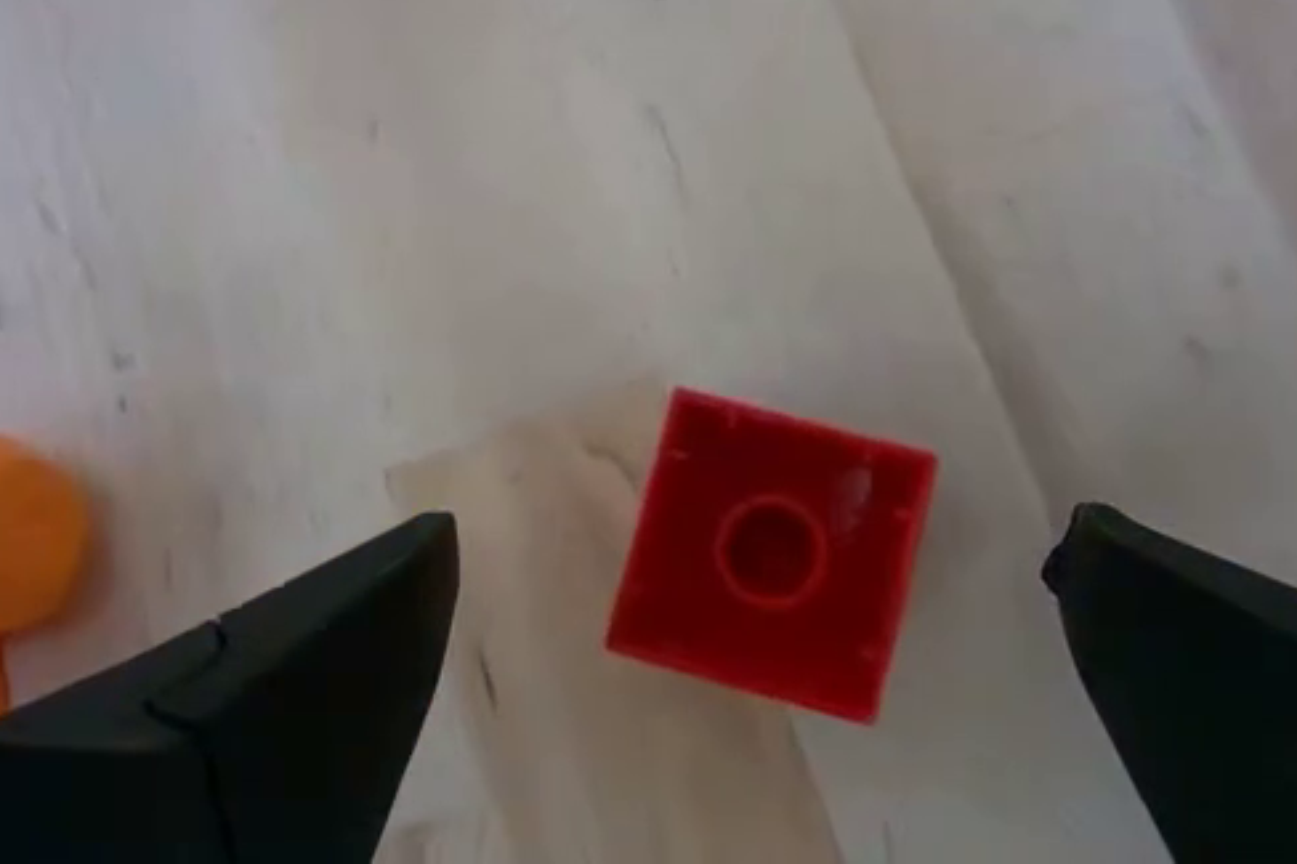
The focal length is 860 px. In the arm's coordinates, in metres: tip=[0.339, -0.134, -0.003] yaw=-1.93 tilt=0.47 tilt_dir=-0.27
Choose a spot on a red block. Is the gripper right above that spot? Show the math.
Red block: at (766, 548)
Where the gripper would land: (754, 543)
Offset right in the picture ≈ 0.001 m
Offset up in the picture ≈ -0.001 m
Picture right, in the arm's axes = (cos(yaw), sin(yaw)) = (cos(-1.93), sin(-1.93)) = (-0.352, -0.936)
Picture up, in the arm's axes = (-sin(yaw), cos(yaw)) = (0.936, -0.352)
Move = offset right × picture right + offset up × picture up = 0.001 × (-0.352, -0.936) + (-0.001) × (0.936, -0.352) = (-0.001, -0.001) m
Target = tip + move = (0.339, -0.134) + (-0.001, -0.001) = (0.338, -0.135) m
Distance to move = √((-0.001)² + (-0.001)²) = 0.001 m
Lined up (within 0.02 m)? 0.001 < 0.02, so yes
